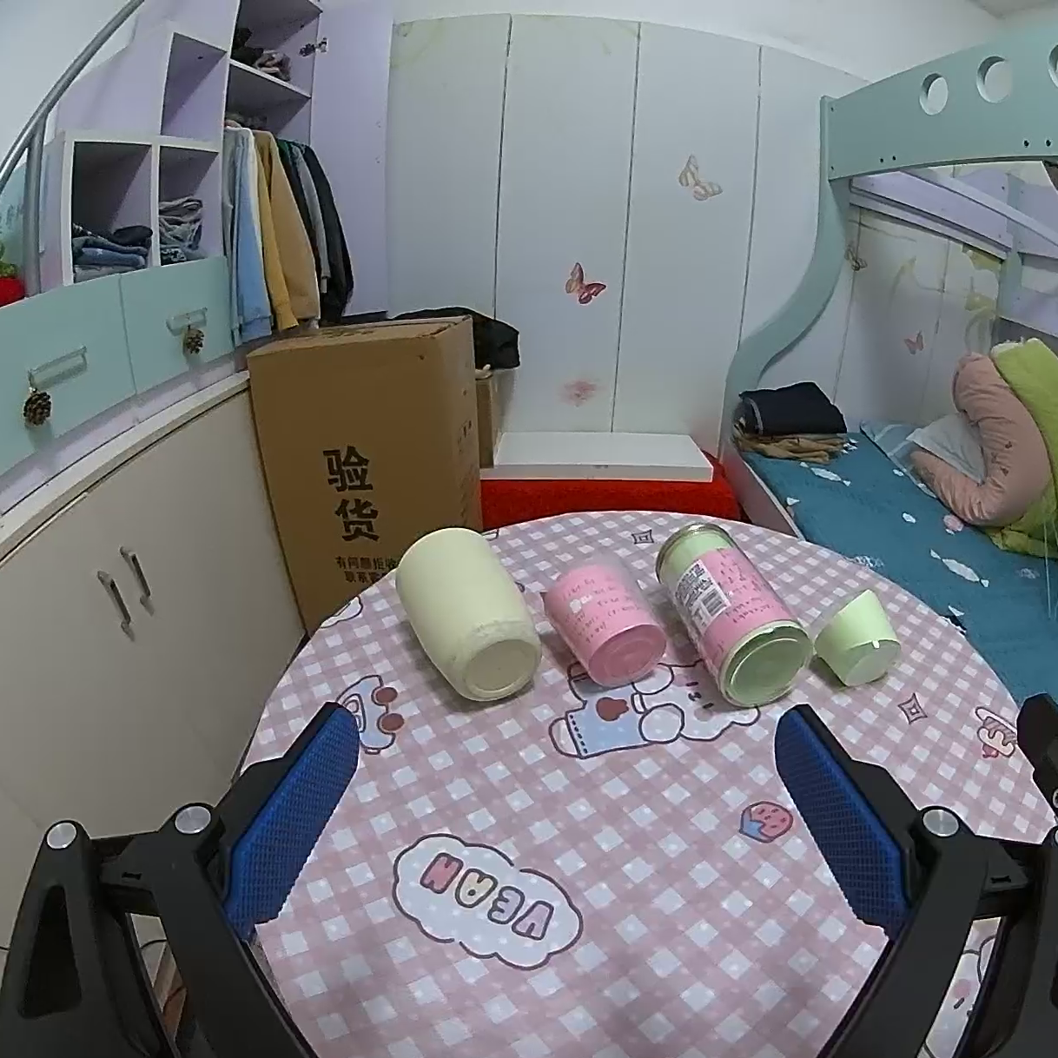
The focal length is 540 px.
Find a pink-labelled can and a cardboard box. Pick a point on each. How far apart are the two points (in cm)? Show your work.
Pink-labelled can: at (598, 609), depth ≈ 33.9 cm
Cardboard box: at (486, 382), depth ≈ 136.6 cm
Offset in the image plane ≈ 55.6 cm
Depth offset = 136.6 - 33.9 = 102.7 cm
Distance = √(offset in the image plane² + depth offset²) = √(55.6² + 102.7²) = 116.8 cm
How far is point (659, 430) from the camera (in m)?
1.771
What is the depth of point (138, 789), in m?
0.608
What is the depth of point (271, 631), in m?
1.128
